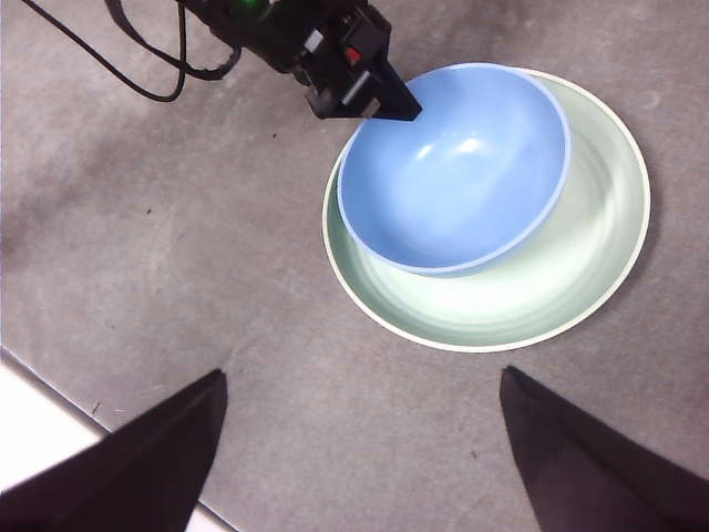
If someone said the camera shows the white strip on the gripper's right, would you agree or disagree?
Disagree.
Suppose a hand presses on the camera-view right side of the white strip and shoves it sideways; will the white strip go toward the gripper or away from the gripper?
Away from the gripper.
